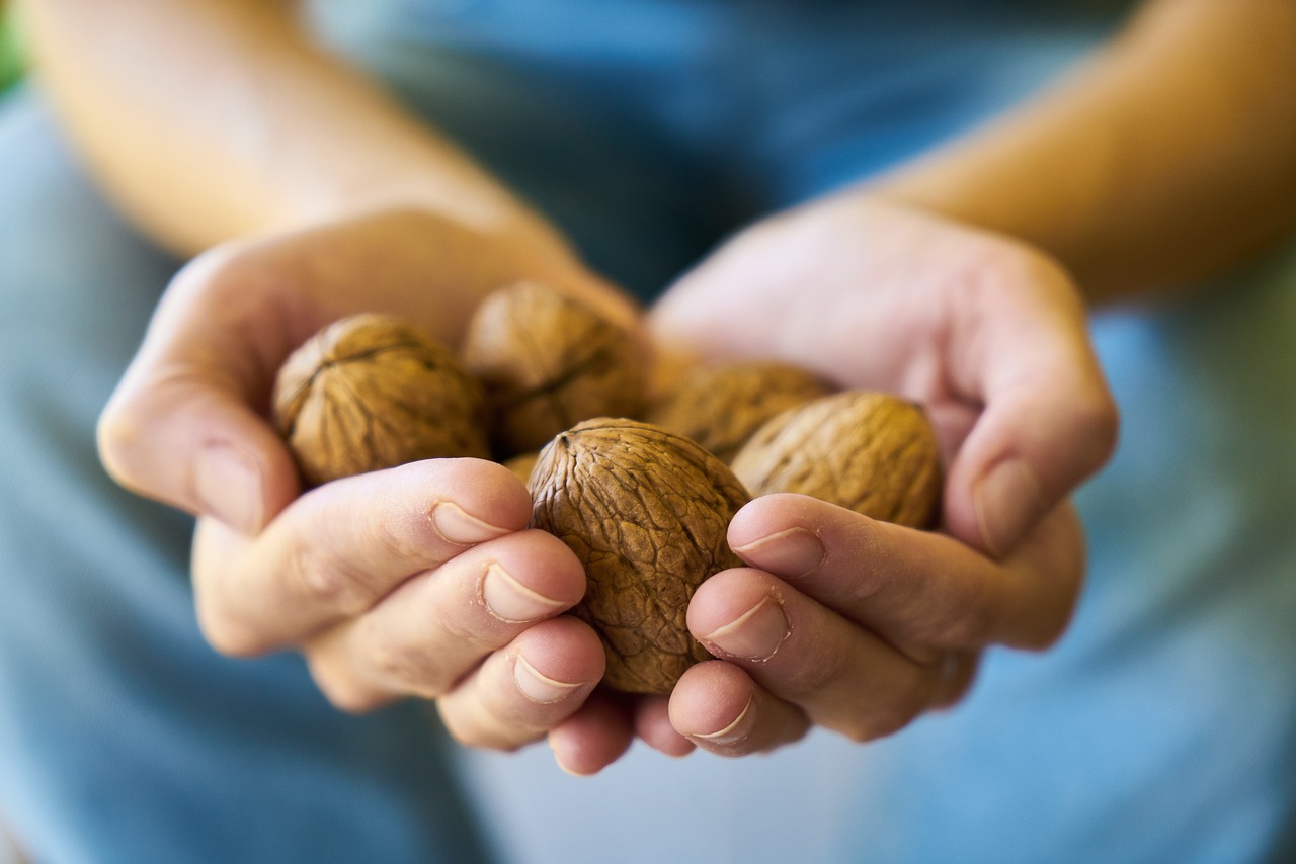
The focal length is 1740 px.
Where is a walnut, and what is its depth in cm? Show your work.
Position in the image: (639, 539)
Edge pixels: (616, 420), (665, 692)
Apparent size = √((665 - 616)² + (692 - 420)²) = 276 px
Actual size ≈ 4.1 cm
Distance from the camera = focal length × actual size / apparent size = 1740 × 4.1 / 276 = 25.8 cm
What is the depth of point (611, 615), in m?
0.255
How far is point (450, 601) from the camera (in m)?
0.251
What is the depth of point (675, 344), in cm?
36.1
